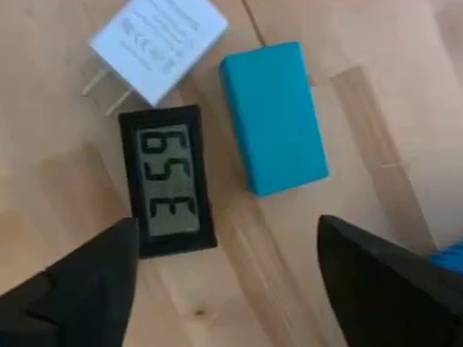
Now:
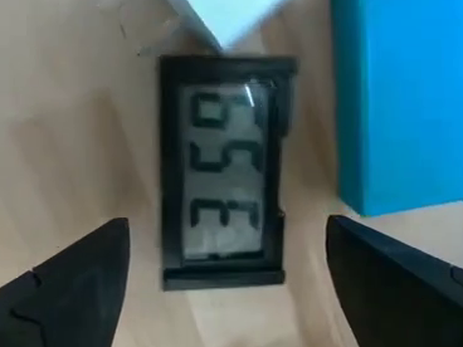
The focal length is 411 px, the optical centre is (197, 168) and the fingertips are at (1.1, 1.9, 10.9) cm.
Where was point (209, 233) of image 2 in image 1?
[164, 220]
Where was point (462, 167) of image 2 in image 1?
[314, 158]
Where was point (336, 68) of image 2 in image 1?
[229, 109]
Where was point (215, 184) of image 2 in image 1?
[163, 187]
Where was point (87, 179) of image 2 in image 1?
[83, 196]
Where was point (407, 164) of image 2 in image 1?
[278, 159]
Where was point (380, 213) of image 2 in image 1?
[269, 192]
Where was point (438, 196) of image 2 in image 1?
[304, 178]
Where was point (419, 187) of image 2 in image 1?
[290, 173]
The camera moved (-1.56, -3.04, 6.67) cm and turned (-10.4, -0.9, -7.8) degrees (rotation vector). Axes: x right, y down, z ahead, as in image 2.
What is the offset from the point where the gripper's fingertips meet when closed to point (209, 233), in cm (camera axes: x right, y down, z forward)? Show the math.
Match in image 1: (164, 220)
Lens distortion: small
With the camera's turn undone = (164, 220) rotated by (10.4, 0.9, 7.8) degrees = (169, 141)
Parallax in y = 141 - 233 = -92 px
Pixels from centre = 141 - 168 = -27 px
Depth = (focal length * move down - pixels from centre * move ahead) / parallax = (411 * (-3.04) - (-27) * 6.67) / (-92) = (-1249.44 - (-180.09)) / (-92) = -1069.35 / (-92) = 11.6 cm
Right of the camera = (x - centre x) * depth / focal length = (209 - 197) * 11.6 / 411 = 0.3 cm
Down from the camera = (y - centre y) * depth / focal length = (233 - 168) * 11.6 / 411 = 1.8 cm
From the fingertips = (right, down, depth) - fingertips = (0.3, 1.8, 11.6) - (1.1, 1.9, 10.9) = (-0.8, -0.1, 0.7) cm
Is that point where the fingertips would close? maybe
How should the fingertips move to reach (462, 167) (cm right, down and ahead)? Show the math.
Match in image 1: (314, 158)
Lens distortion: small
With the camera's turn undone = (314, 158) rotated by (10.4, 0.9, 7.8) degrees = (329, 99)
Parallax in x = 329 - 462 = -133 px
Pixels from centre = 329 - 197 = 132 px
Depth = (focal length * move right - pixels from centre * move ahead) / parallax = (411 * (-1.56) - 132 * 6.67) / (-133) = (-641.16 - 880.44) / (-133) = -1521.6 / (-133) = 11.4 cm
Right of the camera = (x - centre x) * depth / focal length = (462 - 197) * 11.4 / 411 = 7.4 cm
Down from the camera = (y - centre y) * depth / focal length = (167 - 168) * 11.4 / 411 = 0.0 cm
From the fingertips = (right, down, depth) - fingertips = (7.4, 0.0, 11.4) - (1.1, 1.9, 10.9) = (6.3, -1.9, 0.5) cm
Is that point where the fingertips would close? no
